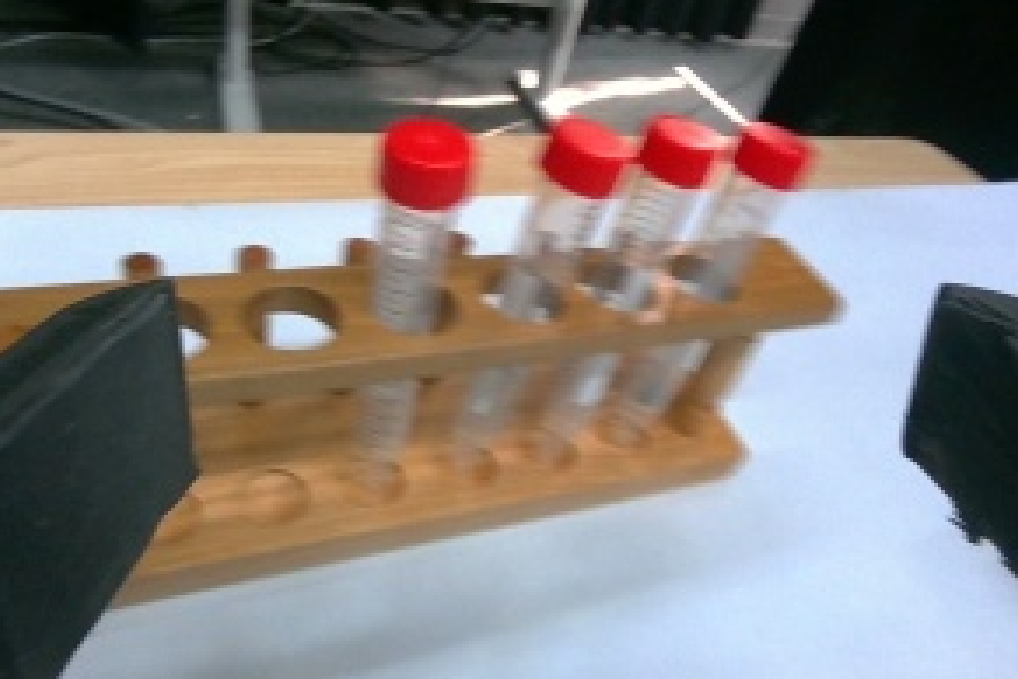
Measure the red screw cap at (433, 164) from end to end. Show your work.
True size ~ 1.8 cm
Edges: (383, 164), (470, 164)
Size in pixels = 470 - 383 = 87 px
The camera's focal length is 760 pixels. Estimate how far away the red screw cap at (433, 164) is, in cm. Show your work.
Distance = focal length * true size / size in pixels = 760 * 1.8 / 87 = 15.7 cm
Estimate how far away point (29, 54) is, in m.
1.594
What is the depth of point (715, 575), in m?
0.247
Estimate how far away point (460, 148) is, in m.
0.163
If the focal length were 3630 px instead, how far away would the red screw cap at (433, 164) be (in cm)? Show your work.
Distance = focal length * true size / size in pixels = 3630 * 1.8 / 87 = 75.1 cm
